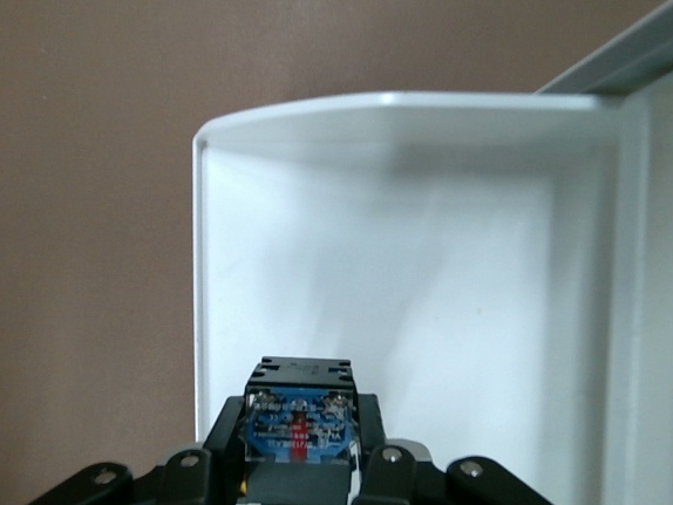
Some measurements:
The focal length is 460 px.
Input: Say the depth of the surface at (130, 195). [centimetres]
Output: 28.7
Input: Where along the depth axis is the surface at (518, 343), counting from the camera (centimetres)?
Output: 21.8
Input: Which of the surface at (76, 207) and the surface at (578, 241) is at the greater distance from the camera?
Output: surface at (76, 207)
